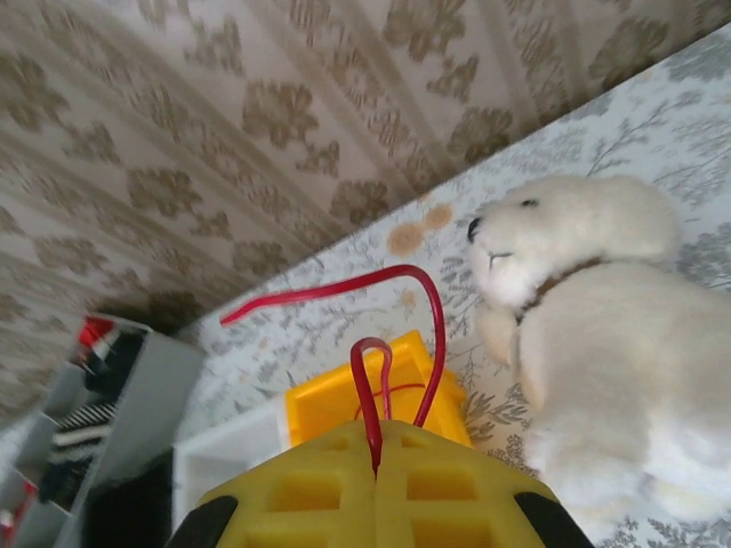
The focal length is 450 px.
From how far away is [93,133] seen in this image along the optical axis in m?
0.362

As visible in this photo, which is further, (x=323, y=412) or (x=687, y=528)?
(x=323, y=412)

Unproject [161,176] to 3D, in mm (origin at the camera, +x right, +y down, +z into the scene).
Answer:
(-191, -90, 409)

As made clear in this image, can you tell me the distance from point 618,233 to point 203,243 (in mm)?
402

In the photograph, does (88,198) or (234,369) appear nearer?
(88,198)

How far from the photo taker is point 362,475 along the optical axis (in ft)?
0.225

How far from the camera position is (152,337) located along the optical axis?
0.471m

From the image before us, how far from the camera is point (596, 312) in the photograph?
241 mm

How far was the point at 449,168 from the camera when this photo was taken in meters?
0.467

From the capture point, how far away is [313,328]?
1.541 ft

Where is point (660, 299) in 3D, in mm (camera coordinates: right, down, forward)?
(155, 14, 235)

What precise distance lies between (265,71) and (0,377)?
62.1 cm

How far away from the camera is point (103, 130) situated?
36.2cm

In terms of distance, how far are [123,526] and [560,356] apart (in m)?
0.386

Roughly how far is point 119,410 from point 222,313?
0.157 m

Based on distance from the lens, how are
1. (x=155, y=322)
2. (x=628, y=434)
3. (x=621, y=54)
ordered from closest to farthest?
(x=628, y=434)
(x=621, y=54)
(x=155, y=322)

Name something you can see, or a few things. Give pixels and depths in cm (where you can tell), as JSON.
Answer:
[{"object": "yellow bin", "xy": [320, 401], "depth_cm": 34.9}, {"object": "red cable", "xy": [344, 287]}, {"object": "white plush bear", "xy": [605, 331], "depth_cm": 23.1}]

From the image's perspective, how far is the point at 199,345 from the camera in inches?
21.55
